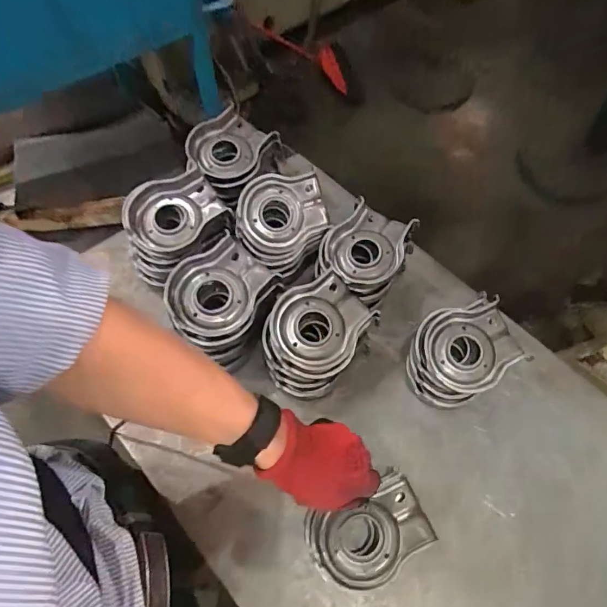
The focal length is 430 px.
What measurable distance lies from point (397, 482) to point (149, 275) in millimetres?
434

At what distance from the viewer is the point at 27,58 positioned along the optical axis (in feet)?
3.618

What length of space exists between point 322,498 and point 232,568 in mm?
153

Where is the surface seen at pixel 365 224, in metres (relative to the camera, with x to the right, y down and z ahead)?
(0.090, -0.111, 0.623)

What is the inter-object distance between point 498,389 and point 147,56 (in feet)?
6.495

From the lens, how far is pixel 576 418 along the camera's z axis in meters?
0.527

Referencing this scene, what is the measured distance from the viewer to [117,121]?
6.574ft

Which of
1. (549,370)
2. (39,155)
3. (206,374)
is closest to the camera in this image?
(206,374)

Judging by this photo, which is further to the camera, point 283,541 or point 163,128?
point 163,128

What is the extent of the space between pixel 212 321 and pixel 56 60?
0.949 m

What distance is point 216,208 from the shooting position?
0.632 m

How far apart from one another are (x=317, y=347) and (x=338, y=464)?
0.156 metres

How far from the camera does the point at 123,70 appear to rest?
6.429 ft

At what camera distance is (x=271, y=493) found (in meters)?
0.493

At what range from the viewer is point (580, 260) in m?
1.521

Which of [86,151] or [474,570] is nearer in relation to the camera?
[474,570]

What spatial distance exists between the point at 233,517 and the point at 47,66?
1154mm

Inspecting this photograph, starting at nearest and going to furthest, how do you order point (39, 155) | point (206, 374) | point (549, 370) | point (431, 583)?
1. point (206, 374)
2. point (431, 583)
3. point (549, 370)
4. point (39, 155)

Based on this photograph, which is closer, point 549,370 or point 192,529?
point 192,529

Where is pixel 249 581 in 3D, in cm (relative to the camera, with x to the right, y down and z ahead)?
(-5.7, 29.6, 45.2)

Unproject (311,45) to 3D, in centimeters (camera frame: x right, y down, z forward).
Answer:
(4.1, -108.3, 191.4)

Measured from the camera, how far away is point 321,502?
15.70 inches

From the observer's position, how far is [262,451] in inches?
14.19
